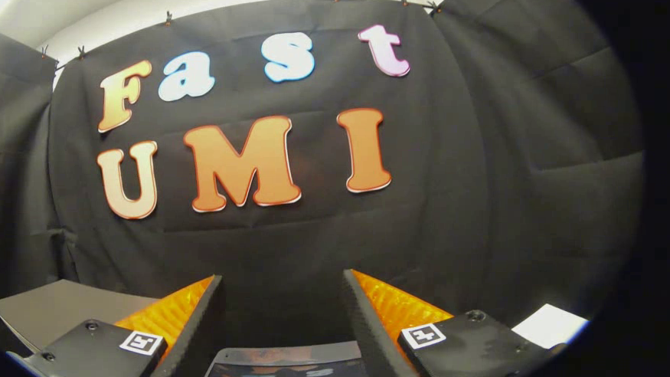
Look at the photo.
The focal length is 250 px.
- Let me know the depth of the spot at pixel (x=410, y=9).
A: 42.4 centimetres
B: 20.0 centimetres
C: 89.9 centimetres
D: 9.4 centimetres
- C
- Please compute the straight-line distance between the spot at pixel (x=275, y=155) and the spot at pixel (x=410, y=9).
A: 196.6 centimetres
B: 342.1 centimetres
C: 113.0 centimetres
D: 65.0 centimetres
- C
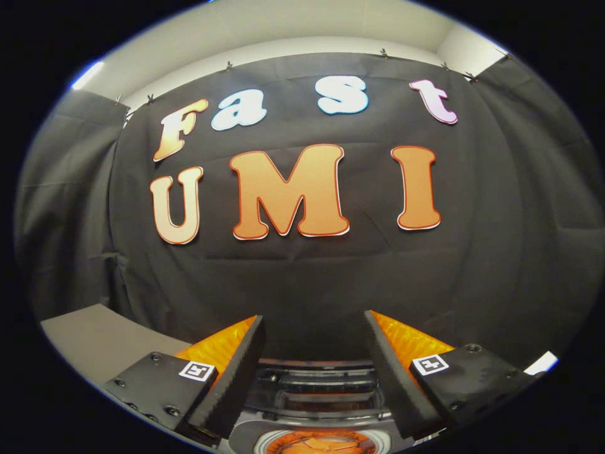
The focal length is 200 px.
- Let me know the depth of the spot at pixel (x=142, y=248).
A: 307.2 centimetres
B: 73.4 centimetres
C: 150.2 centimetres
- B
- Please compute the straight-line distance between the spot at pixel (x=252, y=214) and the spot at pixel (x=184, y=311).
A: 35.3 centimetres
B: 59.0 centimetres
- B
